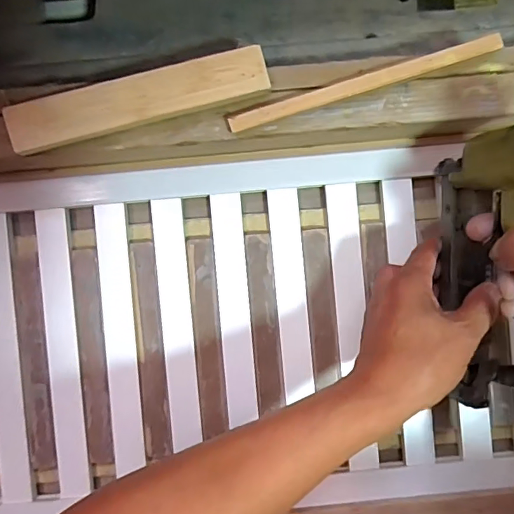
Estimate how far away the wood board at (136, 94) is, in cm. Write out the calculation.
Edge pixels: (7, 133), (266, 66)
Actual span ≈ 17.7 cm
Span in pixels = sqrt((266 - 7)^2 + (133 - 66)^2) = 268 px
Focal length ≈ 470 px
Depth = focal length * actual span / span in pixels = 470 * 17.7 / 268 = 31.0 cm
